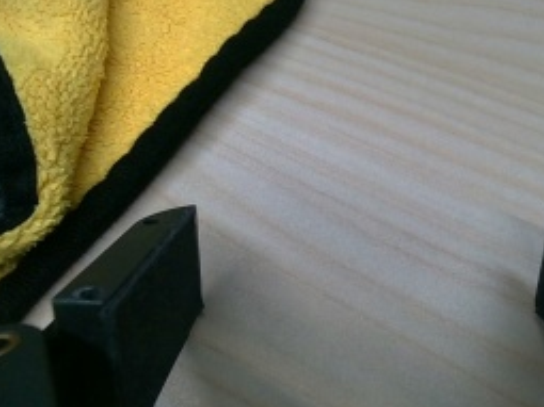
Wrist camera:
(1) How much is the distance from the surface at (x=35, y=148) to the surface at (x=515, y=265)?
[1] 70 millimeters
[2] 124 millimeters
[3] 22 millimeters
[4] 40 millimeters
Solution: [2]
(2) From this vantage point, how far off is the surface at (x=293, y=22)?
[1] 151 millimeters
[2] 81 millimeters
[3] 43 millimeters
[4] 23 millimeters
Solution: [1]
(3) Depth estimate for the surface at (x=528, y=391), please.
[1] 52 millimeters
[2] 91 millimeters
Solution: [2]
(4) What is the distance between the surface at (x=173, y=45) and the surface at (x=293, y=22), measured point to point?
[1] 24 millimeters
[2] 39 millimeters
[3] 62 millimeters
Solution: [2]
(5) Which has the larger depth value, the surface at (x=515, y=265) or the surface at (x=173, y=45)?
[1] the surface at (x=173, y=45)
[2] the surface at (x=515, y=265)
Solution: [1]
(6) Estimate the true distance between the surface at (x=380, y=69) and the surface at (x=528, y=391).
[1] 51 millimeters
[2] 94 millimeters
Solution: [2]
